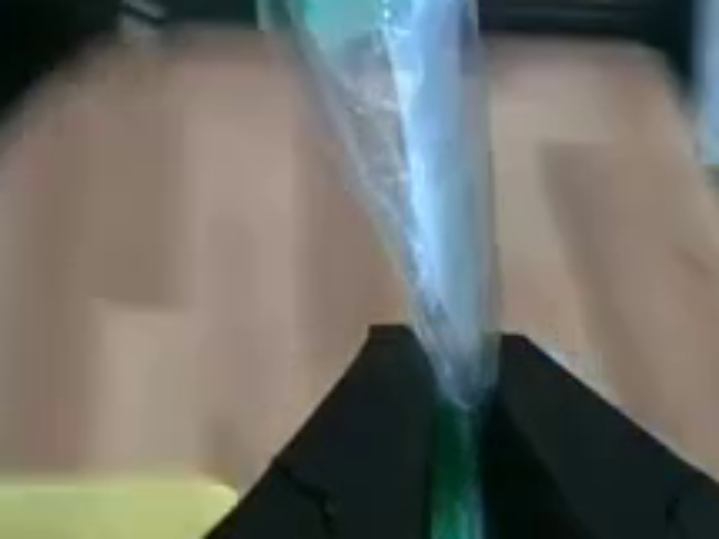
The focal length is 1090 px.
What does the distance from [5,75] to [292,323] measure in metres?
0.260

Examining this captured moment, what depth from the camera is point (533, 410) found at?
8.7 centimetres

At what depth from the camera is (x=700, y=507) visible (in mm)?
70

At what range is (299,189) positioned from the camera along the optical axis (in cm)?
53.0

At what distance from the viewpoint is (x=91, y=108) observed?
1.793ft

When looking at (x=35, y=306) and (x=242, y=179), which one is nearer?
(x=35, y=306)

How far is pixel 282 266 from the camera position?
0.497m

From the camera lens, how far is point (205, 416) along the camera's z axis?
44.1 cm

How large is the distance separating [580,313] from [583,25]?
211 millimetres

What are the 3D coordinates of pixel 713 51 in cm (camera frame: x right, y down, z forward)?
(19.4, -11.9, 58.8)

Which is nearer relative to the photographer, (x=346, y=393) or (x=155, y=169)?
(x=346, y=393)

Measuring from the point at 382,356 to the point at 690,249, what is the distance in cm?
46.7

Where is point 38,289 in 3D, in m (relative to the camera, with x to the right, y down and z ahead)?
(-0.140, 0.008, 0.471)

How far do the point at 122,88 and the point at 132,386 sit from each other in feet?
0.603

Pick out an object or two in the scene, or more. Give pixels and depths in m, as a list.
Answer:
- green toothbrush [362,1]: 0.096 m

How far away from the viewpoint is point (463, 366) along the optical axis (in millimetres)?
95

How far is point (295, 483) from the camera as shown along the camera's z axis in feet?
0.241

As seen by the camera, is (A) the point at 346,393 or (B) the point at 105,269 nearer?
(A) the point at 346,393
